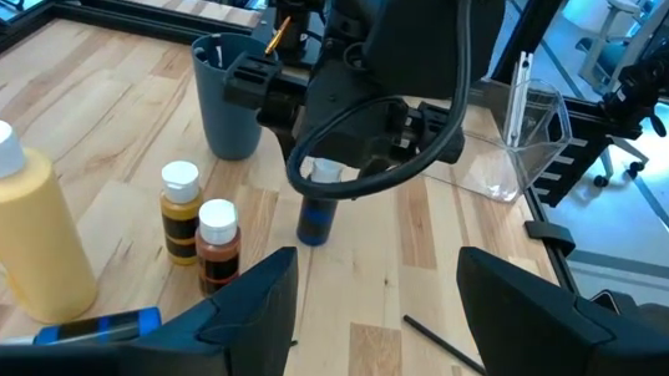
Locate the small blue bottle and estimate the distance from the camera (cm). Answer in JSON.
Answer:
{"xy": [314, 217], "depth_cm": 37.9}

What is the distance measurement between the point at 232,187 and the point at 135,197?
0.097 meters

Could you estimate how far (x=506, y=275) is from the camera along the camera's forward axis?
83 mm

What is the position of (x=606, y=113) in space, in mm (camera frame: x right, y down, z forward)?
(490, -133, 712)

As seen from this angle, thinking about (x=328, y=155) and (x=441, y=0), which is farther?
(x=328, y=155)

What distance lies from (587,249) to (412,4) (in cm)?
193.3

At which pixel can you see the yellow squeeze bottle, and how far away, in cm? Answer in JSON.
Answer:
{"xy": [18, 237], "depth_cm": 24.2}

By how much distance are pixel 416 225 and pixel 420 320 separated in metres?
0.120

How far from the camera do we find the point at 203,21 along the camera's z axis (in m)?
0.694

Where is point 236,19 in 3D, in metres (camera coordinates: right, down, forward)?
(-0.184, -0.315, 0.763)

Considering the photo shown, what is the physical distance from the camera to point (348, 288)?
1.246 feet

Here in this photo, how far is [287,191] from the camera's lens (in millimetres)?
459

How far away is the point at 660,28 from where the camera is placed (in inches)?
66.39

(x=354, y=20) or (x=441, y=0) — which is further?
(x=354, y=20)

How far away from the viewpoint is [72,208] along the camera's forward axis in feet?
1.271

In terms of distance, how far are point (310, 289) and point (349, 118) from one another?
7.59 inches

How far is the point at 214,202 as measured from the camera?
0.967 ft

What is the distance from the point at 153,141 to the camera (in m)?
0.478

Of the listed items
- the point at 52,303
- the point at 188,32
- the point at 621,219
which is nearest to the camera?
the point at 52,303
